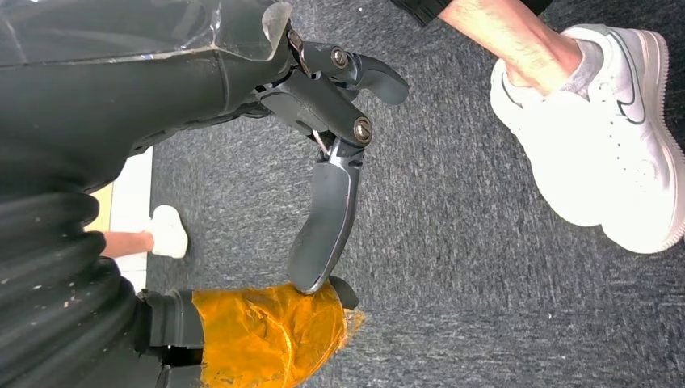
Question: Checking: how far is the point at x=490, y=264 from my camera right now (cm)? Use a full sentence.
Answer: Relative to the camera, the point at x=490, y=264 sits at a depth of 60.6cm.

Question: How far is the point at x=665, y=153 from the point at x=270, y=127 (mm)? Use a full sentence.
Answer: The actual distance between the point at x=665, y=153 and the point at x=270, y=127 is close to 878mm.

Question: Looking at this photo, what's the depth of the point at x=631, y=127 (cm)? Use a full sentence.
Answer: The point at x=631, y=127 appears at a camera distance of 37.7cm.

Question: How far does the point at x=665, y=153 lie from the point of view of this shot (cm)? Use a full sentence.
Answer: The distance from the camera to the point at x=665, y=153 is 37.9cm.

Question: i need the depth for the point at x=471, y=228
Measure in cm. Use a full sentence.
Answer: The point at x=471, y=228 sits 63.2cm from the camera.

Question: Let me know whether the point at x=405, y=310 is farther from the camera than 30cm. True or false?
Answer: True

